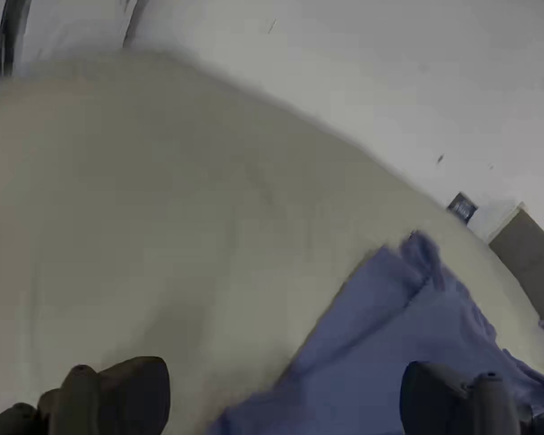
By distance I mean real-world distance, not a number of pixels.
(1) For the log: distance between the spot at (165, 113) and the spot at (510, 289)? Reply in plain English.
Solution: My estimate is 128.4 cm.
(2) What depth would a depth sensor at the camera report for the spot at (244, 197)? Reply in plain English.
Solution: It's roughly 34.6 cm from the lens.
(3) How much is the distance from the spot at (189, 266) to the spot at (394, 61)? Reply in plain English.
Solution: I'd say 111.2 cm.
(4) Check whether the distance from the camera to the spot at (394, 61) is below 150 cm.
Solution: Yep
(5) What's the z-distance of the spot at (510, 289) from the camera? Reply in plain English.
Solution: I'd estimate 70.0 cm.
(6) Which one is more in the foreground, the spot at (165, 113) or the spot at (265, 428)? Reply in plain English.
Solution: I'd say the spot at (265, 428).
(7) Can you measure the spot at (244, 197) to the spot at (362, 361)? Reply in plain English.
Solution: roughly 25.3 cm
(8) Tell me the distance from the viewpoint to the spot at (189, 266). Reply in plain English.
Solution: The spot at (189, 266) sits about 23.2 cm away.
